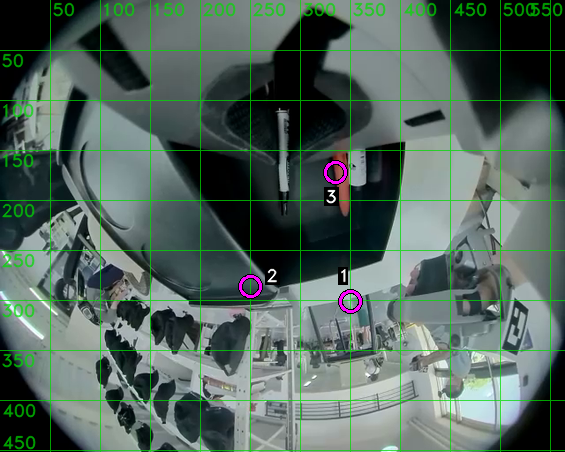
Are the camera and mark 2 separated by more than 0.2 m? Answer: No
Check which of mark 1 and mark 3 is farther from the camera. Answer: Mark 1
